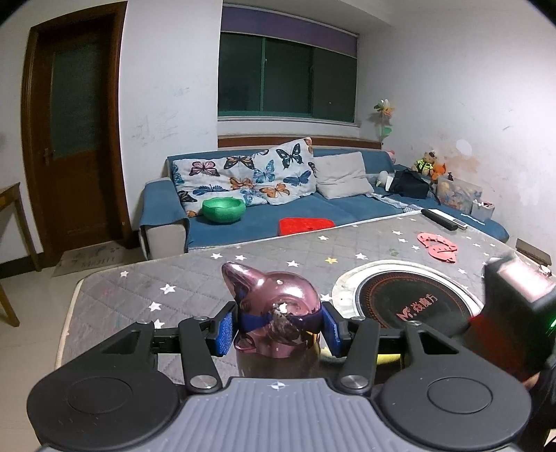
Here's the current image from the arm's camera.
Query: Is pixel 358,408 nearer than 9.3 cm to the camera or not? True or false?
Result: True
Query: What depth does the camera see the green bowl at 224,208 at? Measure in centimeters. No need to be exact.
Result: Roughly 145 cm
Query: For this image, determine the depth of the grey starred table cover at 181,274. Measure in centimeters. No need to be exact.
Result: Roughly 45 cm
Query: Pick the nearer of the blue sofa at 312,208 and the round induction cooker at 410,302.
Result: The round induction cooker
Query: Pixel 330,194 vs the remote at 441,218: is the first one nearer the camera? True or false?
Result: False
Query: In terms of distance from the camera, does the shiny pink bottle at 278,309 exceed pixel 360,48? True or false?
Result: False
